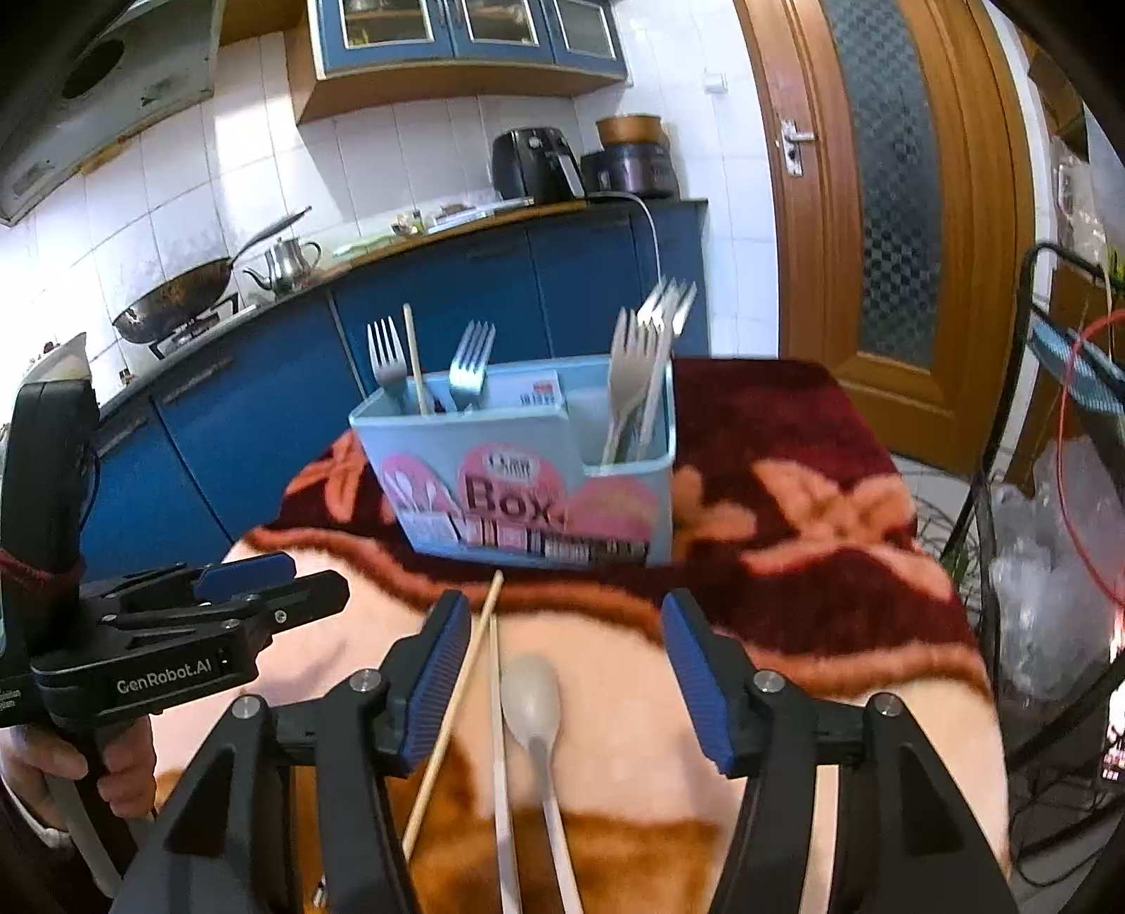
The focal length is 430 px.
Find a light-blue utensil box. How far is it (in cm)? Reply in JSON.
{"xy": [505, 484], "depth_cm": 23.0}
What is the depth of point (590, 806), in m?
0.142
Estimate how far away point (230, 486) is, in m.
0.618
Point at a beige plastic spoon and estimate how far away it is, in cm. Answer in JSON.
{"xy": [529, 683], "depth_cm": 19.3}
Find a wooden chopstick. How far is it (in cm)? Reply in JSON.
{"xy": [498, 578], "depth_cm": 25.1}
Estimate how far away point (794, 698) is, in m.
0.067
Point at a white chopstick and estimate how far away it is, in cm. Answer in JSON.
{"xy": [505, 842], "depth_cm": 12.9}
